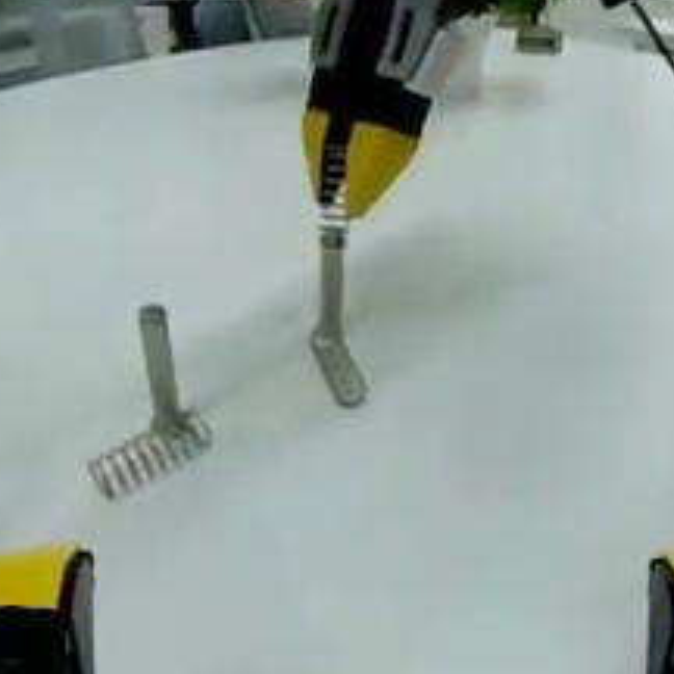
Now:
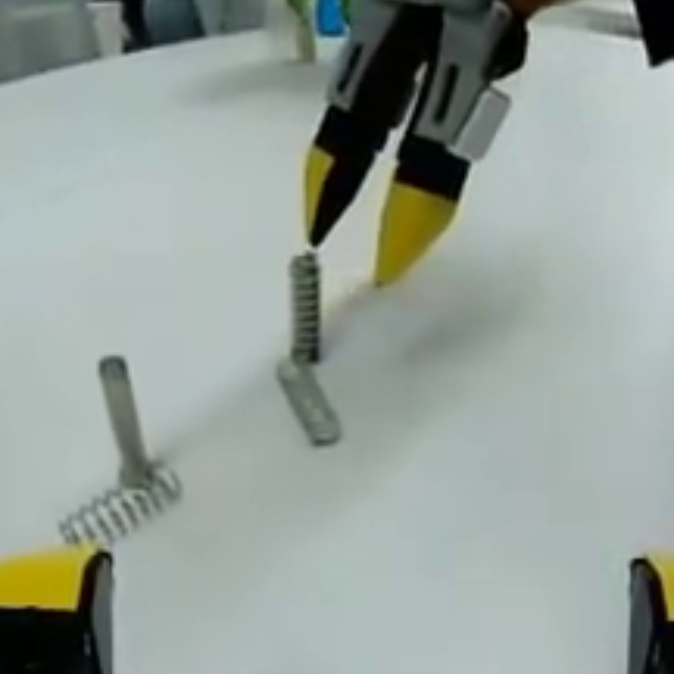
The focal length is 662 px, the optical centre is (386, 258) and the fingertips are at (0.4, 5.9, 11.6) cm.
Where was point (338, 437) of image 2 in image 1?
[363, 399]
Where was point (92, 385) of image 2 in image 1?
[129, 335]
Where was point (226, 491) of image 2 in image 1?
[252, 447]
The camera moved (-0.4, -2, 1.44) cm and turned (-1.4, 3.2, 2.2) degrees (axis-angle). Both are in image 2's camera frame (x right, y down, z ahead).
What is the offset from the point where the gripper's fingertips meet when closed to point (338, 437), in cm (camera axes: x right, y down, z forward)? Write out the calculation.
In image 1: (363, 399)
Lens distortion: small
Corrected for the turn = (363, 399) rotated by (1.4, -3.2, -2.2) degrees = (331, 384)
Shift in y = 384 − 437 = -53 px
Pixels from centre = 384 − 258 = 126 px
Depth = (focal length × move down − pixels from centre × move ahead) / shift = (662 × (-2) − 126 × 1.44) / (-53) = (-1324 − 181.44) / (-53) = -1505.44 / (-53) = 28.4 cm
Right of the camera ≈ -2.1 cm
Down from the camera ≈ 7.9 cm
Offset = (right, down, depth) − fingertips = (-2.1, 7.9, 28.4) − (0.4, 5.9, 11.6) = (-2.5, 2.0, 16.8) cm
Between the fingers? no
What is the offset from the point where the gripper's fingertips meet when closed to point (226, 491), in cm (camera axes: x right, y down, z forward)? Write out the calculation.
In image 1: (252, 447)
Lens distortion: too large to triangulate
Depth ≈ 25.0 cm
Right of the camera ≈ -6.4 cm
Down from the camera ≈ 9.4 cm
Offset = (right, down, depth) − fingertips = (-6.4, 9.4, 25.0) − (0.4, 5.9, 11.6) = (-6.8, 3.5, 13.4) cm
Between the fingers? no
